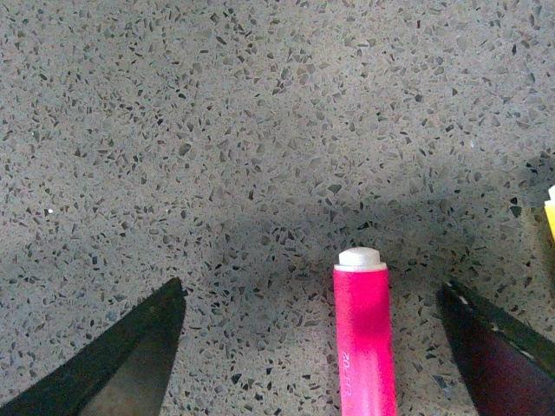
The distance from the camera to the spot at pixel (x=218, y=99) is 4.7 inches.
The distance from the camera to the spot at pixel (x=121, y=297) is 4.7 inches.
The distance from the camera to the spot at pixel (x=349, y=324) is 3.8 inches.
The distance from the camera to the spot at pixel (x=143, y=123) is 4.8 inches.
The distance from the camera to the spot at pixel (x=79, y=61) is 5.1 inches.
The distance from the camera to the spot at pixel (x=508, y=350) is 2.8 inches.
